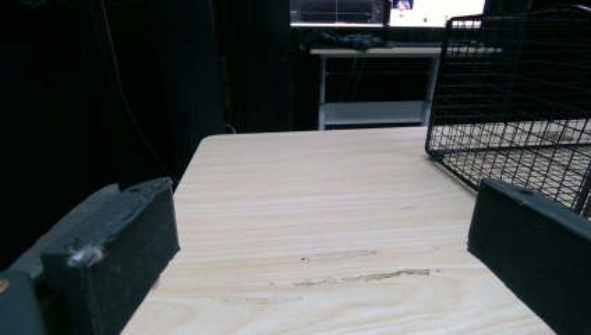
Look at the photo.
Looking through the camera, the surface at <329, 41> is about 1801 mm away.
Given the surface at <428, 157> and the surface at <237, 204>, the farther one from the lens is the surface at <428, 157>.
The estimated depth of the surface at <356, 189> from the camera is 324 mm.
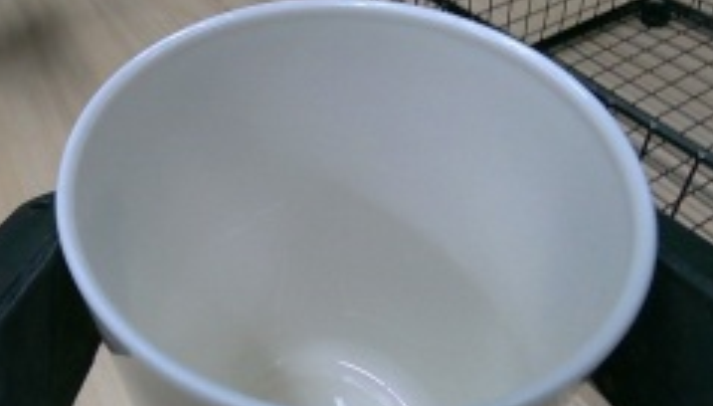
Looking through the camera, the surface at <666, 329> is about 75 mm away.
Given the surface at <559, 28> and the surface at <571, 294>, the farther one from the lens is the surface at <559, 28>.
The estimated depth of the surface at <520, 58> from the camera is 83 mm.
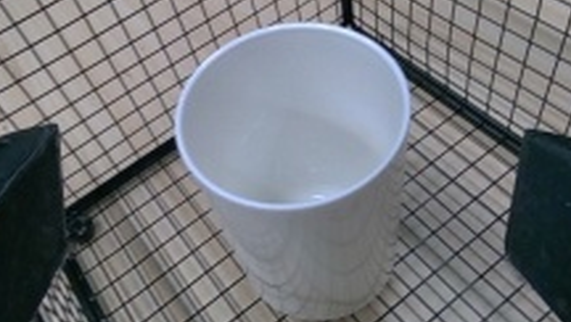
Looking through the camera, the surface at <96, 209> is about 297 mm away.
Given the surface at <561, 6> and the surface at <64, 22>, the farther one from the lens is the surface at <64, 22>.
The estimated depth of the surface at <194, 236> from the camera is 283 mm.
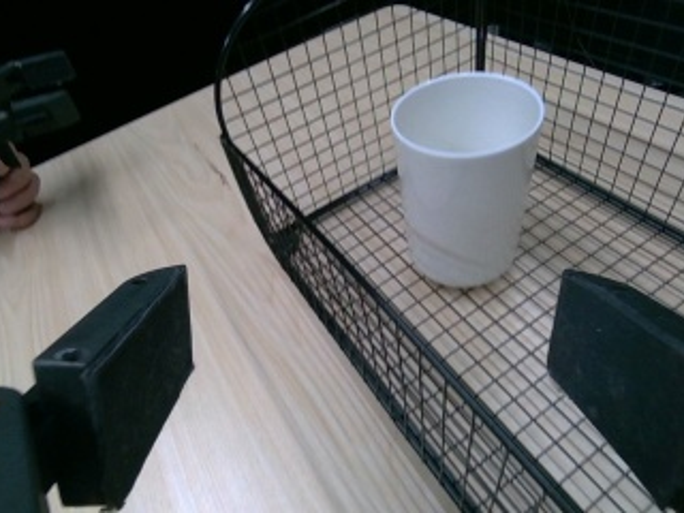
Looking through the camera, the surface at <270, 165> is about 423 mm away.
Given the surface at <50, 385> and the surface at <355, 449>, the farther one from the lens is the surface at <355, 449>.
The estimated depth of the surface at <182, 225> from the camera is 384 mm.
